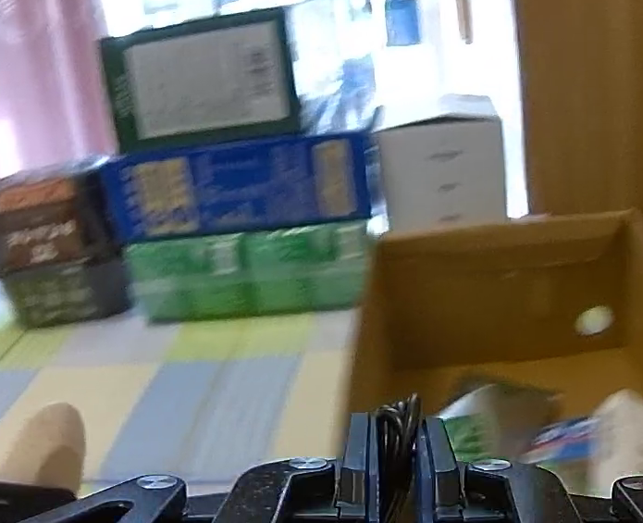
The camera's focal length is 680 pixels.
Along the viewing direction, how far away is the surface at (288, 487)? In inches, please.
3.5

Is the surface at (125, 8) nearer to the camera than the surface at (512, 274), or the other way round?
surface at (512, 274)

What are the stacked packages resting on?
They are resting on a surface with a multicoloured checked covering.

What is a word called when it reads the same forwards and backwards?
It is called a palindrome.

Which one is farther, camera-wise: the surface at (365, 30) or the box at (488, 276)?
surface at (365, 30)

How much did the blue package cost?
Can't tell from the photo.

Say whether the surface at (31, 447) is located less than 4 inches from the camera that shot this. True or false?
False.

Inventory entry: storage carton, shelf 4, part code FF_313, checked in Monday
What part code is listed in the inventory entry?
FF_313

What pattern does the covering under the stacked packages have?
Checks or plaid.

